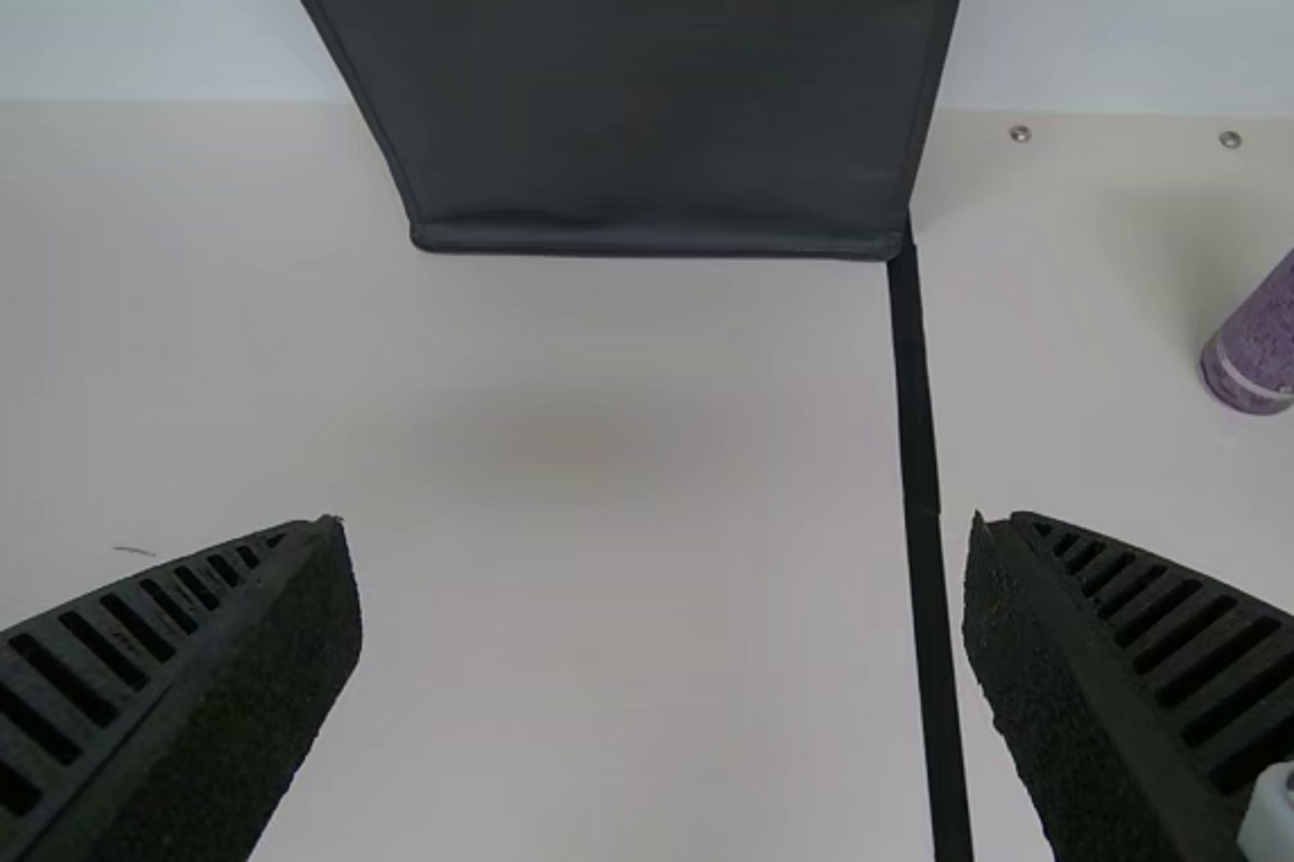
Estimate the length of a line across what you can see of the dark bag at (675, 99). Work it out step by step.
Real size ≈ 28.9 cm
Opposite edges: (358, 99), (933, 99)
Size in pixels = 933 - 358 = 575 px
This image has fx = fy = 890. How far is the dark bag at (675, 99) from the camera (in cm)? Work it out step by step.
Depth = focal length · real size / size in pixels = 890 · 28.9 / 575 = 44.7 cm
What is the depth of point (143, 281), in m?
0.530
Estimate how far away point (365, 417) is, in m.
0.493
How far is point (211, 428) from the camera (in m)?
0.489
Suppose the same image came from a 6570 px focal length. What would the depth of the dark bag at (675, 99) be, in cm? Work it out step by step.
Depth = focal length · real size / size in pixels = 6570 · 28.9 / 575 = 330.2 cm
